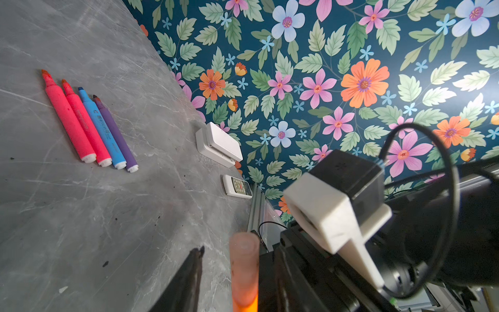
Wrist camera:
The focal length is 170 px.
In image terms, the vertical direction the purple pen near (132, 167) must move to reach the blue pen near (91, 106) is up.
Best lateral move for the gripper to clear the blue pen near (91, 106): right.
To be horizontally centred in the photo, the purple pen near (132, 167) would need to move right.
